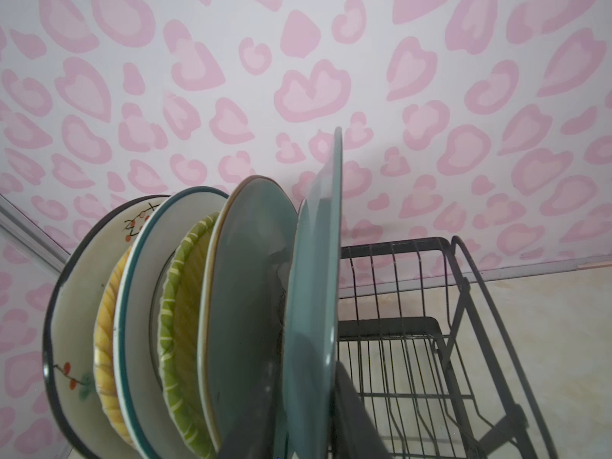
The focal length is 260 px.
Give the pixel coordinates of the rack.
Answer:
[439, 278]

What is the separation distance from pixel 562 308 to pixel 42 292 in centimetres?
96.8

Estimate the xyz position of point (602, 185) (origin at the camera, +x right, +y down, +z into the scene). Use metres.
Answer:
(0.446, -0.062, 0.397)

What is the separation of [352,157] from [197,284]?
29.9 cm

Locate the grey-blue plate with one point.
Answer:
(316,258)

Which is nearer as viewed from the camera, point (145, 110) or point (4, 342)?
point (145, 110)

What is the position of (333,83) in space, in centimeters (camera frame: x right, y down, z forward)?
(3.5, -17.6, 33.2)

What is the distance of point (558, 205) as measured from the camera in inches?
16.64

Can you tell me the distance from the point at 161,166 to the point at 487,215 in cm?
55.0

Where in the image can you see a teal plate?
[249,278]

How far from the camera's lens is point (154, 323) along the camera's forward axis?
0.139 m

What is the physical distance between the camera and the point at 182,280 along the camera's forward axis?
15.5cm

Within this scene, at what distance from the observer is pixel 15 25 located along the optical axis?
1.000 ft

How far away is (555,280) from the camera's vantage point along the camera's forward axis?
45.7 centimetres

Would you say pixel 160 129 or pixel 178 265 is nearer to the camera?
pixel 178 265

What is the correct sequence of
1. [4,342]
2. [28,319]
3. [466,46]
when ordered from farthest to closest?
1. [28,319]
2. [4,342]
3. [466,46]

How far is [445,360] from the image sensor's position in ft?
1.169

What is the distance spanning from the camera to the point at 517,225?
17.81 inches

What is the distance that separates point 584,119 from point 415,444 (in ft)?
1.504

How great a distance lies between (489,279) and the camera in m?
0.497
